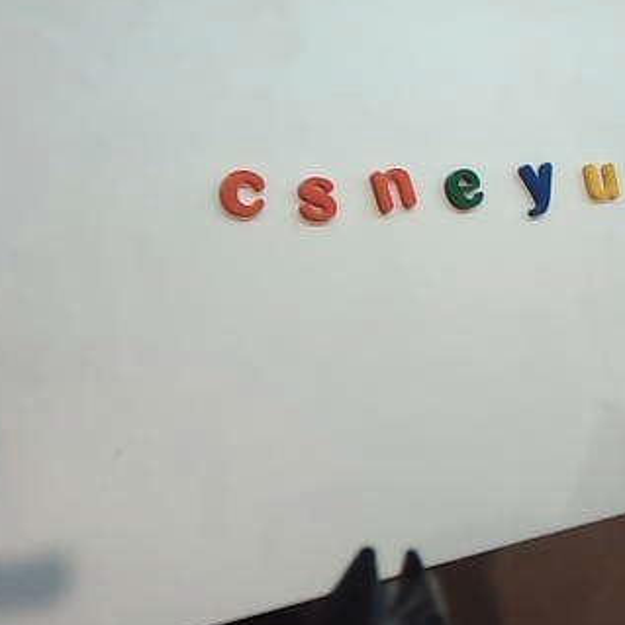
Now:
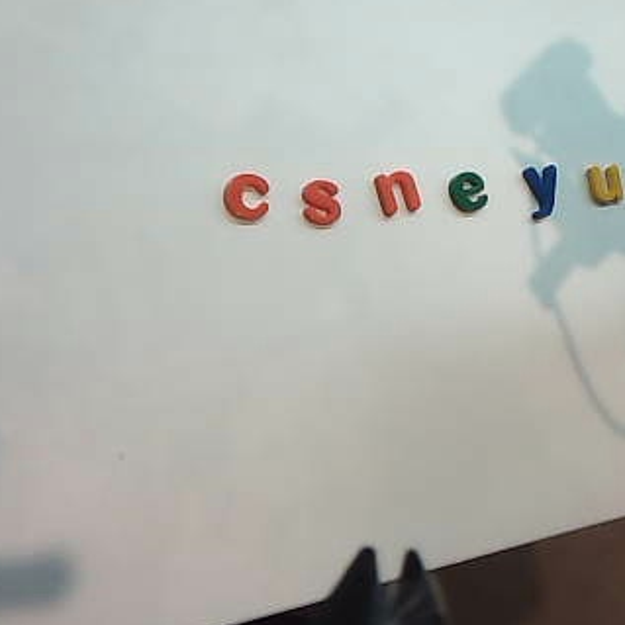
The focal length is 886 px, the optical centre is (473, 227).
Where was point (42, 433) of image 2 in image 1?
[38, 432]
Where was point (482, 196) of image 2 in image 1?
[479, 194]
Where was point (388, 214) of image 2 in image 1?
[384, 211]
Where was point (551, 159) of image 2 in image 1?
[547, 157]
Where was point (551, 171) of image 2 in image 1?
[547, 168]
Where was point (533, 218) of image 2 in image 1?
[530, 215]
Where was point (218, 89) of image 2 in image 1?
[214, 87]
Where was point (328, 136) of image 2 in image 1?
[324, 134]
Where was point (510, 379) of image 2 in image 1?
[507, 376]
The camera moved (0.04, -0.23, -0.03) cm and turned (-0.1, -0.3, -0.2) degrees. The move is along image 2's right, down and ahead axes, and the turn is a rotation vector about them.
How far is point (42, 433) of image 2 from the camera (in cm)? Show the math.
In image 1: (38, 432)
Lens distortion: small
Corrected for the turn = (38, 432) rotated by (0.1, 0.3, 0.2) degrees = (43, 428)
Disparity in y = 428 - 433 = -5 px, too small to triangulate
Depth: about 39.1 cm
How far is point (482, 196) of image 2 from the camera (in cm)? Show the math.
In image 1: (479, 194)
Lens distortion: small
Corrected for the turn = (479, 194) rotated by (0.1, 0.3, 0.2) degrees = (484, 192)
Disparity in y = 192 - 196 = -4 px, too small to triangulate
Depth: about 52.3 cm
